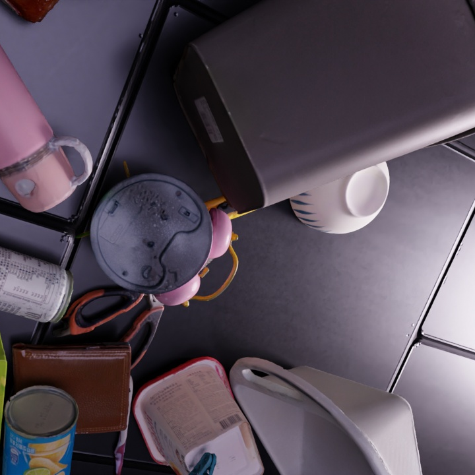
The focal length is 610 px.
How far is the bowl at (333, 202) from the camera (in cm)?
68.2
